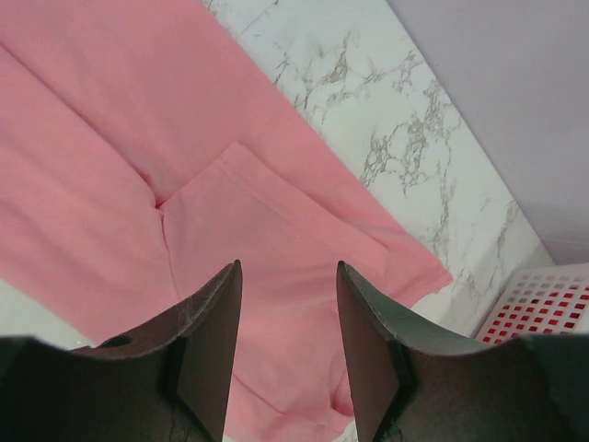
- Which side should I shove the basket at pixel (x=543, y=299) from, right or left, so it slides out of the frame across the closer side edge?
- Left
- Which side of the basket at pixel (x=543, y=299) would you tap to send it away from the middle of the picture, right or left?
- Left
- Which side of the pink cloth at pixel (x=158, y=163) would you tap to send it toward the middle of the picture, left or right?
- Left
- If this photo were rotated a quarter turn clockwise, which part would the pink cloth at pixel (x=158, y=163) end up in, bottom or top?
- Top
